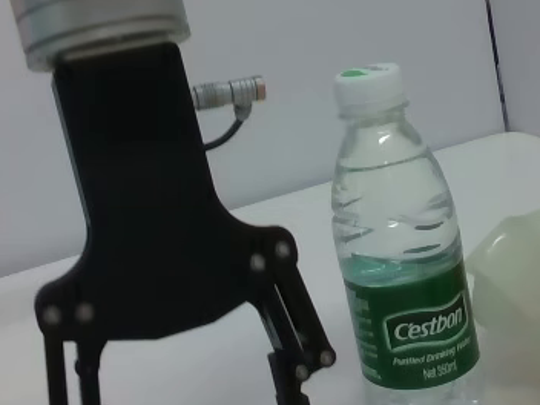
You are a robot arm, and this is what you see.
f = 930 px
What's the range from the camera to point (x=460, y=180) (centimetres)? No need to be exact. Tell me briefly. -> Point (x=460, y=180) appears at a camera distance of 83 cm.
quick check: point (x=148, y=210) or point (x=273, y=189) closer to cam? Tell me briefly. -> Point (x=148, y=210) and point (x=273, y=189) differ in depth, and the closer of them is point (x=148, y=210).
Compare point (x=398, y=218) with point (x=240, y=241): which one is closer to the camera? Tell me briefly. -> Between point (x=398, y=218) and point (x=240, y=241), the lens is nearest to point (x=240, y=241).
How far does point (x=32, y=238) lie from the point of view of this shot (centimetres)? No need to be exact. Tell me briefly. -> In this image, the depth of point (x=32, y=238) is roughly 87 cm.
